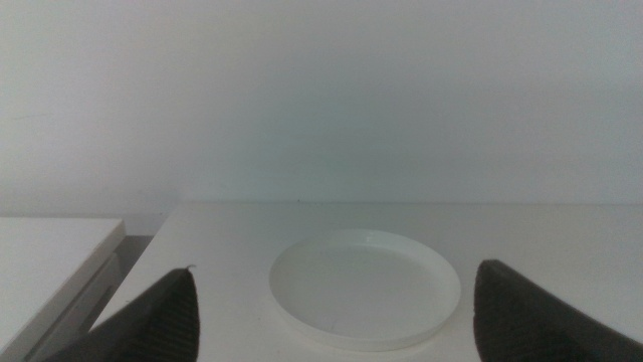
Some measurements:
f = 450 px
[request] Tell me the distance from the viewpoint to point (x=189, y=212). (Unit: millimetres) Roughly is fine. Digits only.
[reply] 633
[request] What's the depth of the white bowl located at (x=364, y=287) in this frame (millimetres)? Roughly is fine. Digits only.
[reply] 464
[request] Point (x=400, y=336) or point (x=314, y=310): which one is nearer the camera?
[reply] point (x=400, y=336)
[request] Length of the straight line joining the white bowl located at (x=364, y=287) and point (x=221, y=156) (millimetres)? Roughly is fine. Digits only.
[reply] 287
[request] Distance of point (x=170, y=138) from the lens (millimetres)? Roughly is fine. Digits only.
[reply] 624
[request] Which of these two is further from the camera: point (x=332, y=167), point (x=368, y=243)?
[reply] point (x=332, y=167)
